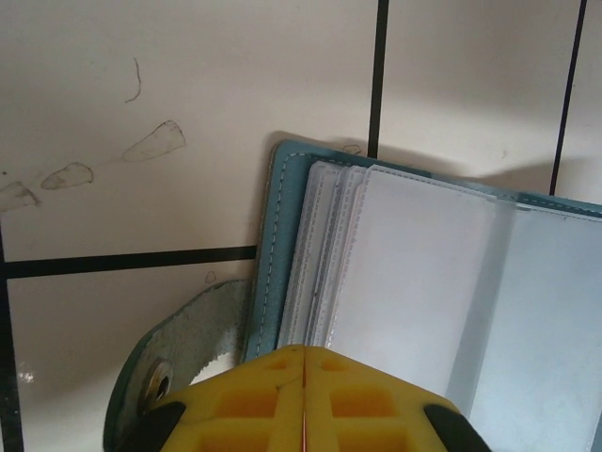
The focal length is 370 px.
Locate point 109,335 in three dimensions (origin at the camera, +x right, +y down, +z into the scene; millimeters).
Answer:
(-49, 27, 95)

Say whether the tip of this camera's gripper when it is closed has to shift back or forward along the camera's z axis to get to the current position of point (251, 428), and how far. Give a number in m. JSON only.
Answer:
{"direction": "back", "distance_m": 0.036}

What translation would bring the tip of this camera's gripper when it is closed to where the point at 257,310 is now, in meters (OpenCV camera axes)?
(-0.013, -0.011, 0.014)

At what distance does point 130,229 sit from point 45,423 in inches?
2.08

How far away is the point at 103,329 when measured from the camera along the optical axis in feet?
0.308

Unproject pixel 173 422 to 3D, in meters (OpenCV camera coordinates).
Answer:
(-0.020, 0.030, 0.058)

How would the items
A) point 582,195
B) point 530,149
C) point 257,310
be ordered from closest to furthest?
point 257,310, point 530,149, point 582,195

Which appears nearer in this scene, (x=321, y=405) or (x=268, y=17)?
(x=321, y=405)

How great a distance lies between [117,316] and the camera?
9.5 centimetres

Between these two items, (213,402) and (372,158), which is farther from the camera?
(372,158)

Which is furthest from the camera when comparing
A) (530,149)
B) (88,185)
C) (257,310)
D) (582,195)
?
(582,195)

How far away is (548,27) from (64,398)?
0.673 feet

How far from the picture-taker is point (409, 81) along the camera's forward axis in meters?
0.121

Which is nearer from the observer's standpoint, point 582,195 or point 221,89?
point 221,89

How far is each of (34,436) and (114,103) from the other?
0.275 feet

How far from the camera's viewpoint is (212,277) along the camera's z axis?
0.341 ft

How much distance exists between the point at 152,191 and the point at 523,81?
14.3 centimetres

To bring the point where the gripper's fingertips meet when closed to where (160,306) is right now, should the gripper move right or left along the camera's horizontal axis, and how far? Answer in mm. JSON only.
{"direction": "left", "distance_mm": 38}

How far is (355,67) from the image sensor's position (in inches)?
4.37

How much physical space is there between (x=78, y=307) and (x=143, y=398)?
0.040 meters

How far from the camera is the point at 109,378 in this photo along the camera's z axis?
97mm

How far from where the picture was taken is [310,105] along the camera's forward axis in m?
0.107

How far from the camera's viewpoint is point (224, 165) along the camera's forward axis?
100 mm

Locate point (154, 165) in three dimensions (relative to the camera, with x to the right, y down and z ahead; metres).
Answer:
(-0.036, -0.016, 0.092)

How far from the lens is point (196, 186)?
0.097m

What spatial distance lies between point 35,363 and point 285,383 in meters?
0.063

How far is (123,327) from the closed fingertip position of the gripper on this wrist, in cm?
4.8
